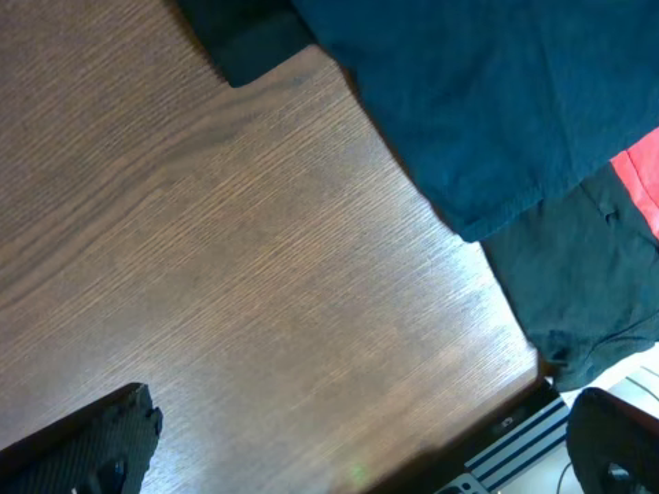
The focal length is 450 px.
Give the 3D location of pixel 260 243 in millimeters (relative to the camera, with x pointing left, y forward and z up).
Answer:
(43, 287, 2)

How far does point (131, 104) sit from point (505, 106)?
0.694ft

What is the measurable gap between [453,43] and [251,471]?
13.42 inches

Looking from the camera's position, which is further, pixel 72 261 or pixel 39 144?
pixel 72 261

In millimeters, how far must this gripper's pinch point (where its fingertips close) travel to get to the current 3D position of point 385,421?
294

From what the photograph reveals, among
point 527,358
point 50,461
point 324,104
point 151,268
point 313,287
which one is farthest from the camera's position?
point 527,358

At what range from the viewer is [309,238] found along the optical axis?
291 millimetres

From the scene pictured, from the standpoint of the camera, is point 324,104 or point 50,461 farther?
point 324,104

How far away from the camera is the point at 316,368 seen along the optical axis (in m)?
0.33

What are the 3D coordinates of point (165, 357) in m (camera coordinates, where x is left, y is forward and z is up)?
(0.109, 0.307, -0.074)

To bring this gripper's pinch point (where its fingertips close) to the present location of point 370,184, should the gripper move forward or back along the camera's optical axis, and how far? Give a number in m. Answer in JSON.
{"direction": "forward", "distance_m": 0.189}

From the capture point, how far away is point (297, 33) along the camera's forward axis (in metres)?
0.23

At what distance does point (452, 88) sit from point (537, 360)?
0.806 ft

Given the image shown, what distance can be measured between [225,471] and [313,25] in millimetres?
324

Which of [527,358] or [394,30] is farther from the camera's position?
[527,358]

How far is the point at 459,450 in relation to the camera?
38.2 centimetres

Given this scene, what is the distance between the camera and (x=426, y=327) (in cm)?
33.4

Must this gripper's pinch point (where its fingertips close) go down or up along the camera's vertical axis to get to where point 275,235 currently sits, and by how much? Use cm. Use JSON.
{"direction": "up", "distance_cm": 4.2}

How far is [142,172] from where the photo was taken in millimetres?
260

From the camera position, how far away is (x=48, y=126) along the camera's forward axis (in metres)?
0.24

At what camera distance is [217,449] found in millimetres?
345

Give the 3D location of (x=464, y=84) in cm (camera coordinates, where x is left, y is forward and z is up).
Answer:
(-7.8, 25.1, 9.4)

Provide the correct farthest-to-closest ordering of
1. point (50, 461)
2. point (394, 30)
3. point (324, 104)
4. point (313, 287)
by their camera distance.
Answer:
point (313, 287)
point (324, 104)
point (394, 30)
point (50, 461)

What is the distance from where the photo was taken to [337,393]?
1.127 ft

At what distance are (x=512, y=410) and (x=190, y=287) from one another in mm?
288

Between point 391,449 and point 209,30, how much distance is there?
339mm

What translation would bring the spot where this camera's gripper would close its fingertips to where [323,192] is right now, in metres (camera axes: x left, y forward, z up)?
(0.010, 0.187, 0.069)
